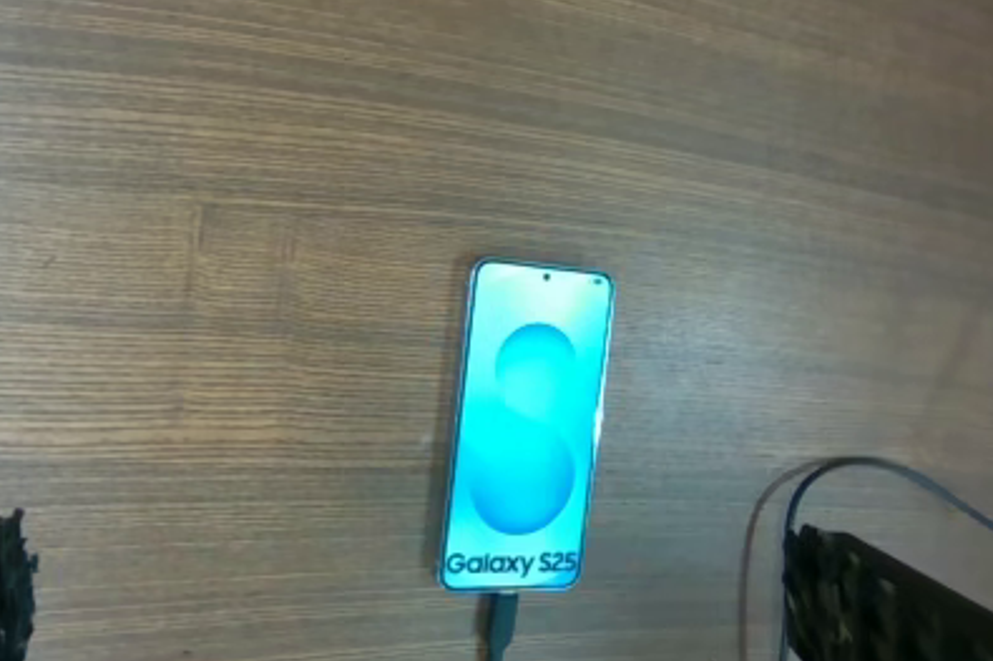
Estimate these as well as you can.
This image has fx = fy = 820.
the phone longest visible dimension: 5.7 in
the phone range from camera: 14.3 in
